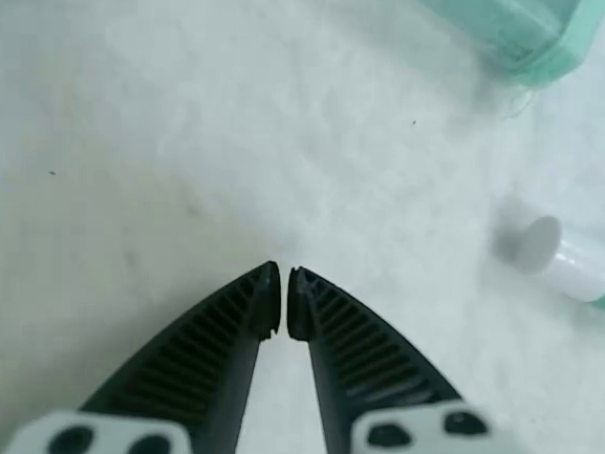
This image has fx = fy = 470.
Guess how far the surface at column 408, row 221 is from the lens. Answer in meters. The surface at column 408, row 221 sits about 0.189 m away.
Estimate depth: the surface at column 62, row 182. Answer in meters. Estimated at 0.163 m.
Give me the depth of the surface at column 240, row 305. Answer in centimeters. I'd say 12.3 cm.
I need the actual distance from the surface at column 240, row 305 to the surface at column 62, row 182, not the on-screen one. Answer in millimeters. The distance is about 84 mm.
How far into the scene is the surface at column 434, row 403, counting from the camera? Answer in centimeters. Around 8.7 cm.
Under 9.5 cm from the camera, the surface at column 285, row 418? no
